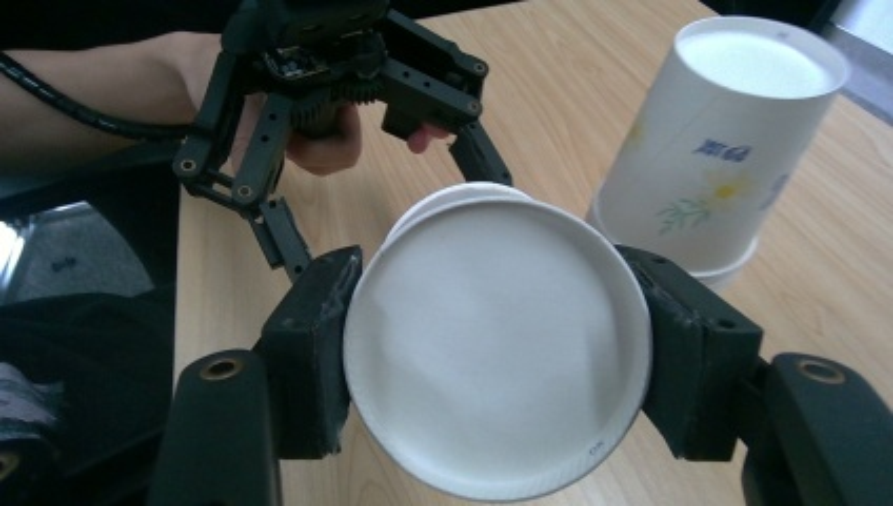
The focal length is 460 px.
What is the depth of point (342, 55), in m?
0.189
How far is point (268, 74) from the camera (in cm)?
18.8
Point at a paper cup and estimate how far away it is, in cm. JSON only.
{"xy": [498, 327], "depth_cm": 8.2}
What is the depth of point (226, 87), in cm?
18.1
